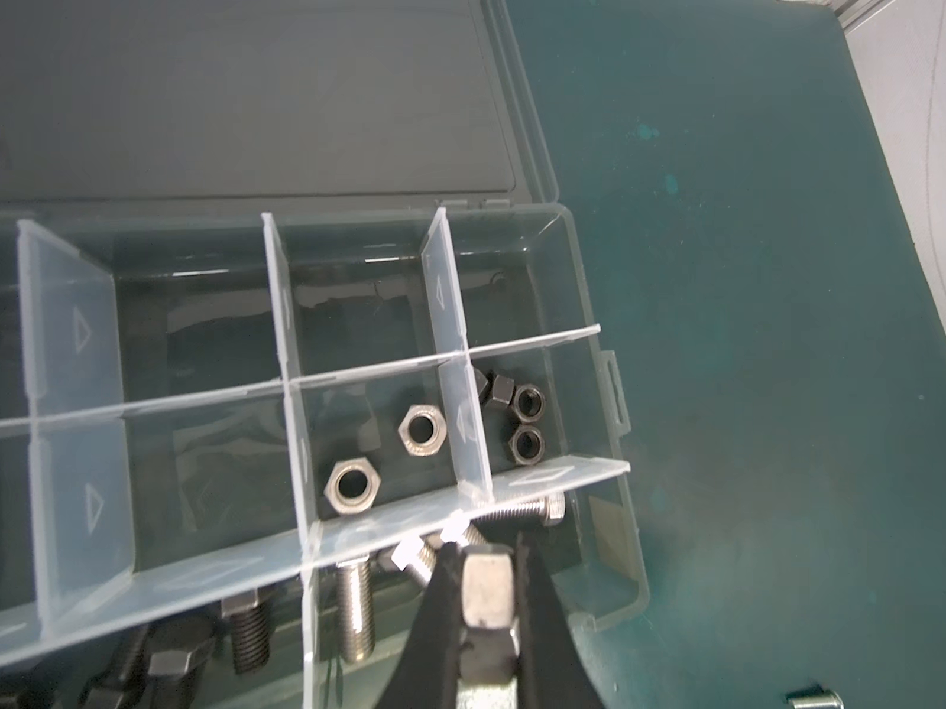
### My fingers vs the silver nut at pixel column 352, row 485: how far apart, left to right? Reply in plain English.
To line the gripper up with the silver nut at pixel column 352, row 485, it needs to move 6.3 centimeters left.

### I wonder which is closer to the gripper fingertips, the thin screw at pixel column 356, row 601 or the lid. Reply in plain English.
The fingertips lie closer to one of the thin screw at pixel column 356, row 601 and the lid: the thin screw.

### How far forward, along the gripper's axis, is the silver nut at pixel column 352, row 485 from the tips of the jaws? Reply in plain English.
The forward offset of the silver nut at pixel column 352, row 485 from the gripper's fingertips along the tool axis is 8.7 centimeters.

